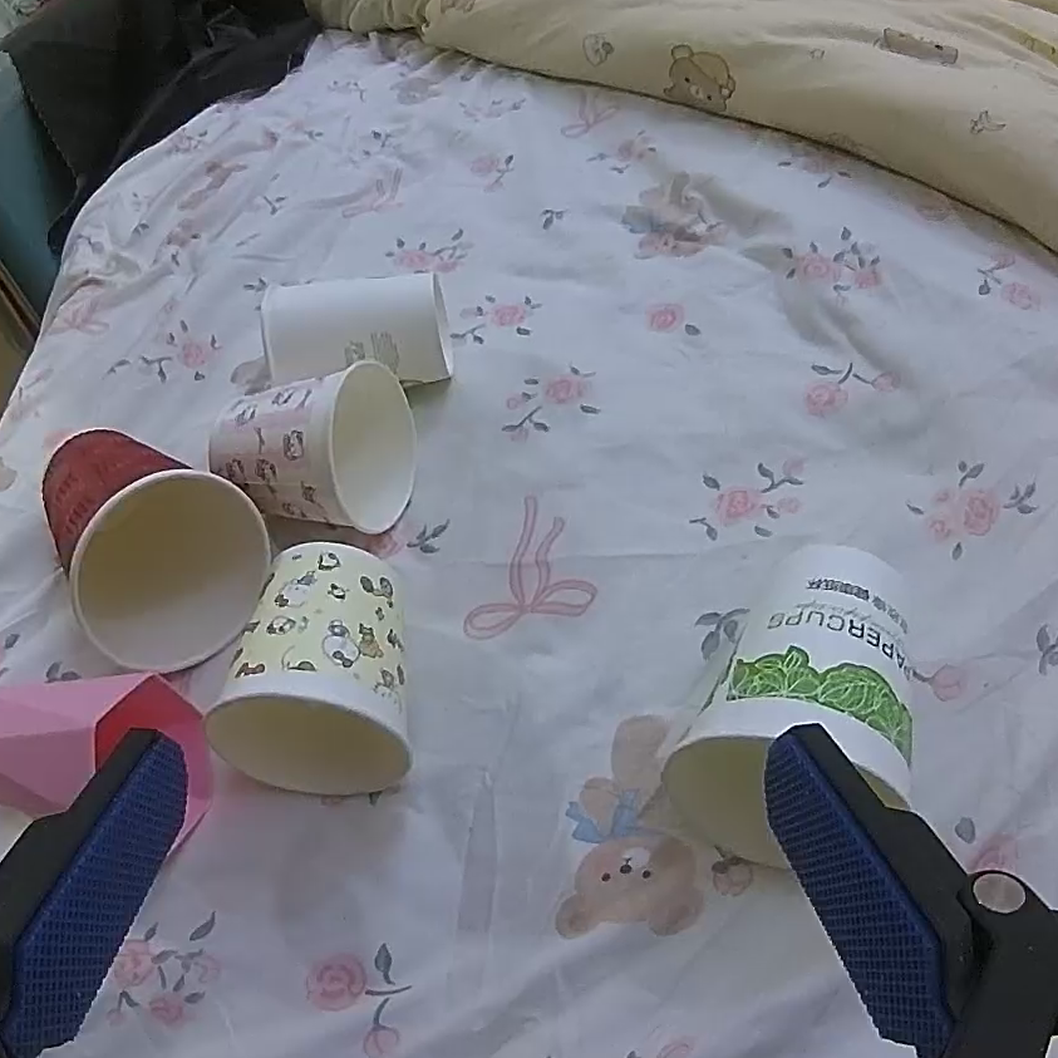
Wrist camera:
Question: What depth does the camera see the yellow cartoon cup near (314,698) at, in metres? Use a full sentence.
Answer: The distance from the camera to the yellow cartoon cup near (314,698) is 0.219 m.

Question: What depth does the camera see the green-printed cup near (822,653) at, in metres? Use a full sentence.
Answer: The distance from the camera to the green-printed cup near (822,653) is 0.187 m.

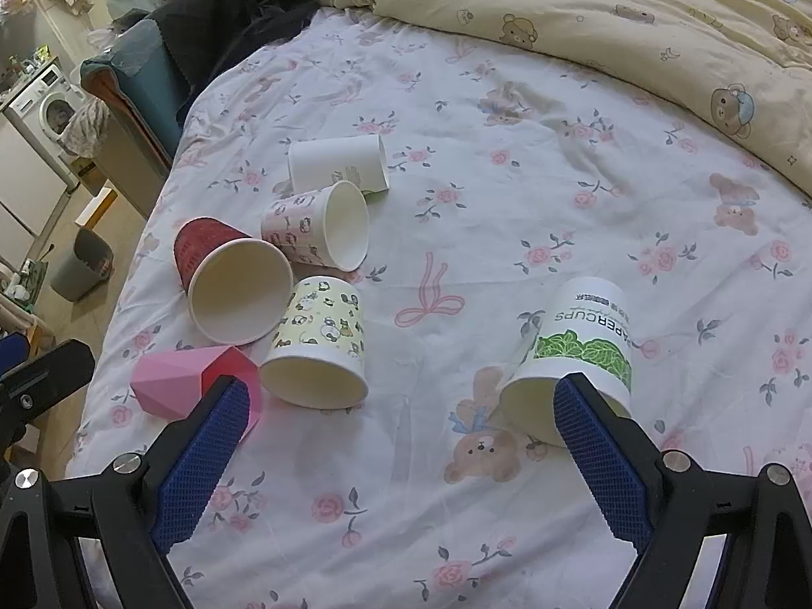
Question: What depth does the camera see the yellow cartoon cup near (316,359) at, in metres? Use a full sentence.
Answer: The distance from the camera to the yellow cartoon cup near (316,359) is 0.220 m.

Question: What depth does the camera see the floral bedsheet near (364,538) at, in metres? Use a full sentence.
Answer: The distance from the camera to the floral bedsheet is 0.199 m.

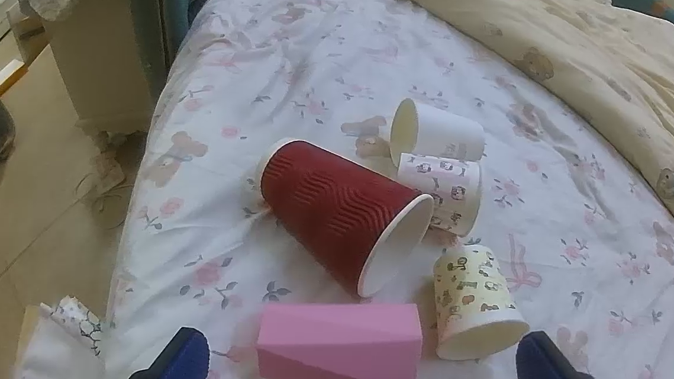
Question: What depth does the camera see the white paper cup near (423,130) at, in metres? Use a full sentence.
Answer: The distance from the camera to the white paper cup near (423,130) is 0.318 m.

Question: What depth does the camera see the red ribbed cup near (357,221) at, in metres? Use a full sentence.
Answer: The distance from the camera to the red ribbed cup near (357,221) is 0.233 m.

